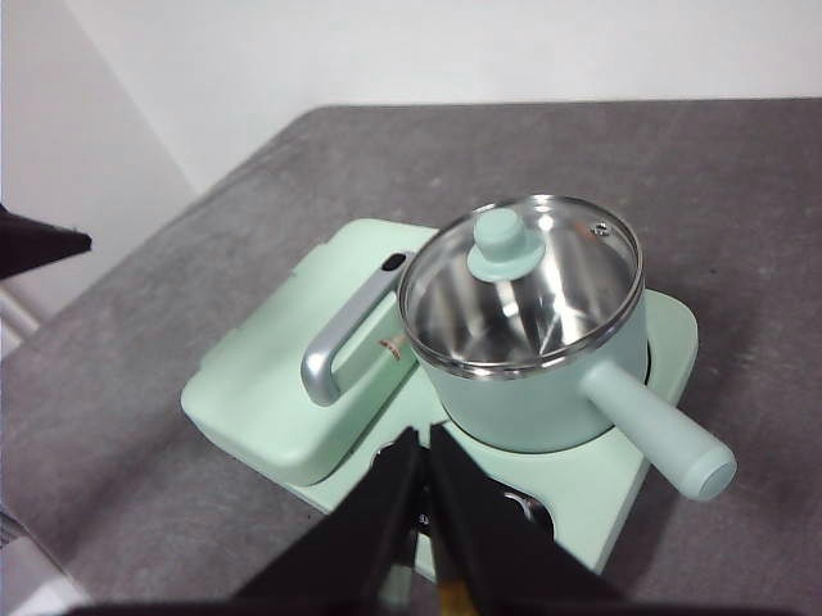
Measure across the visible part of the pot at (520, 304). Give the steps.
Actual span ≈ 23.2 cm
Opposite edges: (437, 234), (727, 483)
Span in pixels = √((727 - 437)² + (483 - 234)²) = 382 px
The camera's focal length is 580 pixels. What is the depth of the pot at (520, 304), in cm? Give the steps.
Distance = focal length × actual span / span in pixels = 580 × 23.2 / 382 = 35.2 cm
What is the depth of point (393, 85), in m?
0.953
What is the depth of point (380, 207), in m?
0.758
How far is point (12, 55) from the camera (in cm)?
103.7
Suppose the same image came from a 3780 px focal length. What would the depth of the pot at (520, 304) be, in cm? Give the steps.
Distance = focal length × actual span / span in pixels = 3780 × 23.2 / 382 = 229.6 cm
